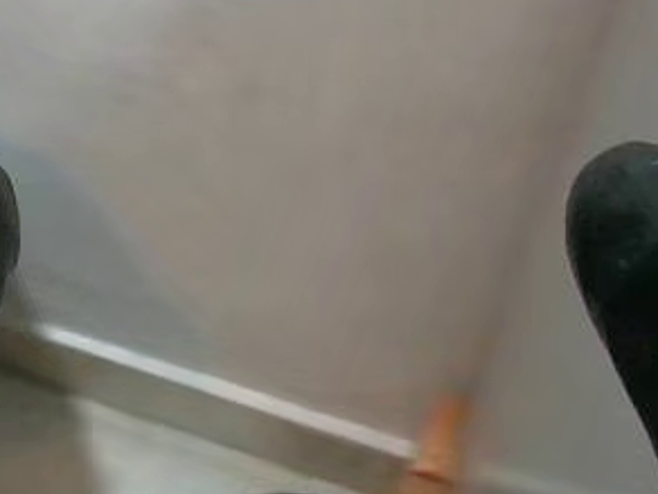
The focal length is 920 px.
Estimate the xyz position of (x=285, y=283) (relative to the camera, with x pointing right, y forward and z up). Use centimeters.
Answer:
(-4.1, 84.6, -3.1)

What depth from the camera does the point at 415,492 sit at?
2.630ft

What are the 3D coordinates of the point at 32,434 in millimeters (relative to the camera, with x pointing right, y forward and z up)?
(-304, 940, -190)

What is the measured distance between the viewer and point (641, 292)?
9.0 centimetres

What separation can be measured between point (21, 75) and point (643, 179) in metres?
0.762

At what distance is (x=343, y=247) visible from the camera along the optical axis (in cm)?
81.6

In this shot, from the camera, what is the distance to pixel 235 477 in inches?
37.31

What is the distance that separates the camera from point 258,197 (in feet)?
2.637

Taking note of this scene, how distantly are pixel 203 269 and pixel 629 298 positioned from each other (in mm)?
776

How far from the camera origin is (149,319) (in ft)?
2.960

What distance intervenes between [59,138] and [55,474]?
342 mm

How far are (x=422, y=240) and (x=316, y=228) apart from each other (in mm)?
92

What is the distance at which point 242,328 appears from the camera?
2.900 feet

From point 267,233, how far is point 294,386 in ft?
0.568

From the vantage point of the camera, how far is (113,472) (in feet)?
3.050

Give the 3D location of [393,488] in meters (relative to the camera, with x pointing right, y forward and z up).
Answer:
(0.060, 0.937, -0.233)

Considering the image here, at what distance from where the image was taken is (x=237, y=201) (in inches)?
31.85

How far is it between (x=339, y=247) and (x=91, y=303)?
267 mm
